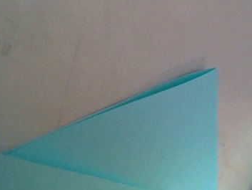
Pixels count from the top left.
Give the depth of the paper at column 148, row 135 relative to the camera.
The camera is separated from the paper at column 148, row 135 by 8.4cm.
How far does the point at column 108, row 51 lie from the point of view of this shot?
The camera sees the point at column 108, row 51 at a depth of 7.0cm.
Estimate the distance from the camera to the point at column 128, row 162.
The point at column 128, row 162 has a depth from the camera of 8.0cm.
